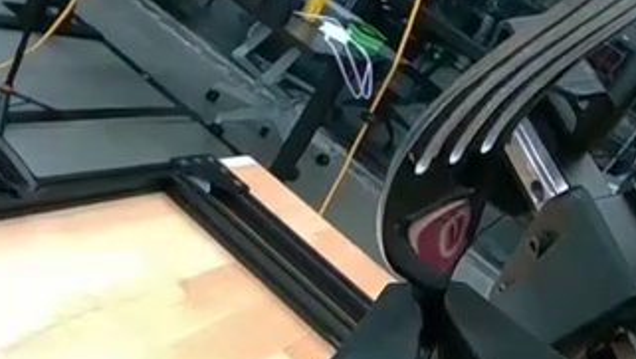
shallower of point x=16, y=185 and point x=539, y=133 = Point x=539, y=133
